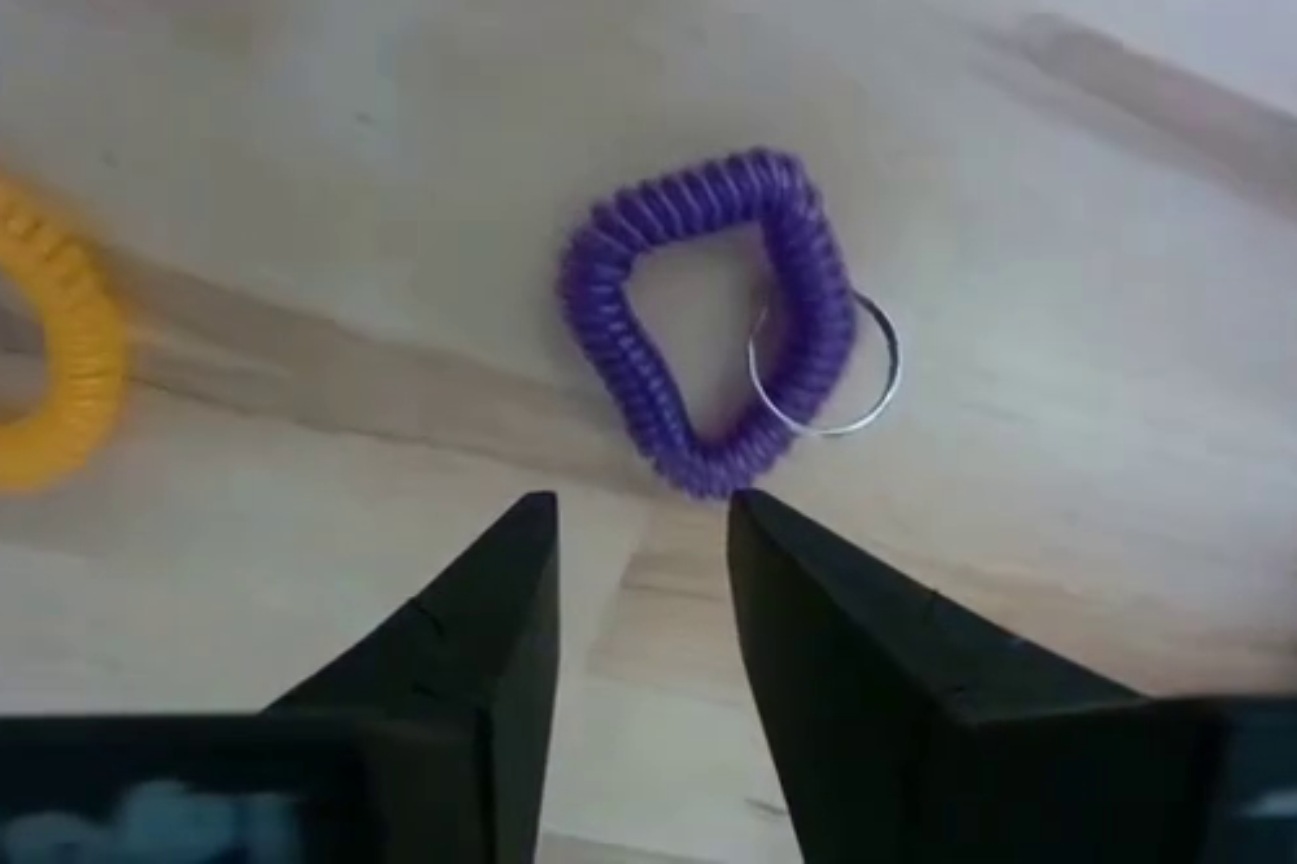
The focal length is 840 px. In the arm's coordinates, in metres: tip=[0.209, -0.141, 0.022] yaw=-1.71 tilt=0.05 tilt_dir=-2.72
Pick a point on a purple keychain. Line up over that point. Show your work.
Purple keychain: pixel (719, 320)
Where the gripper would land: (639, 431)
Gap right in the image ~ 0.013 m
Gap up in the image ~ 0.017 m
Image right, in the arm's axes = (cos(yaw), sin(yaw)) = (cos(-1.71), sin(-1.71)) = (-0.139, -0.990)
Image up, in the arm's axes = (-sin(yaw), cos(yaw)) = (0.990, -0.139)
Move = gap right * image right + gap up * image up = 0.013 * (-0.139, -0.990) + 0.017 * (0.990, -0.139) = (0.015, -0.015) m
Goal = tip + move = (0.209, -0.141) + (0.015, -0.015) = (0.224, -0.156) m
Distance to move = sqrt(0.015**2 + (-0.015)**2) = 0.021 m
Lined up before moving (within 0.02 m)? 0.021 >= 0.02, so no
